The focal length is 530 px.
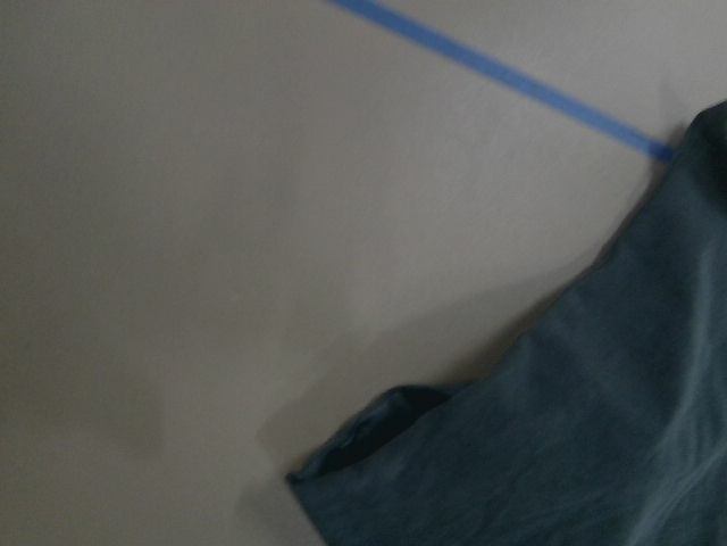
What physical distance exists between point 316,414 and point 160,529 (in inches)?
2.64

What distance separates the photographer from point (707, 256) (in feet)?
0.80

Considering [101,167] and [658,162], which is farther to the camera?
[658,162]

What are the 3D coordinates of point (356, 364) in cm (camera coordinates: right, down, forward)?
(-0.3, 3.5, 20.7)

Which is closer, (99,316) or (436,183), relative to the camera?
(99,316)

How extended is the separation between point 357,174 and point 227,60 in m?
0.06

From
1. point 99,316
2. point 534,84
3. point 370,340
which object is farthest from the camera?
point 534,84

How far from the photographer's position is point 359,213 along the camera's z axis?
20.9cm

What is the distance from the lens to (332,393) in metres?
0.20

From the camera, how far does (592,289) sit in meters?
0.24

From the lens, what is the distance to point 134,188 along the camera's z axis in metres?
0.19

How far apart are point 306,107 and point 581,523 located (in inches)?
8.03

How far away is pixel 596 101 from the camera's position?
23.9 cm

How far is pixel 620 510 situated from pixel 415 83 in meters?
0.20

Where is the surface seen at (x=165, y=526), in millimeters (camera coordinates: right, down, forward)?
(-71, 89, 187)

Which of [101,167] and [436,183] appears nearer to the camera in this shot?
[101,167]

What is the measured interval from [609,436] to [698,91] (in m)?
0.17

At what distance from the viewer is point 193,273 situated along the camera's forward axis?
7.58 inches

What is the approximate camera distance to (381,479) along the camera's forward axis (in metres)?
0.20

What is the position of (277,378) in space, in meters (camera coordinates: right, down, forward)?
(-0.032, 0.038, 0.199)

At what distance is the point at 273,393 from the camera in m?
0.20

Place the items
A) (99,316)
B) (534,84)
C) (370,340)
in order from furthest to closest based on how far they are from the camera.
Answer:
1. (534,84)
2. (370,340)
3. (99,316)

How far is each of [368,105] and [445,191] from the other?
4.7 cm
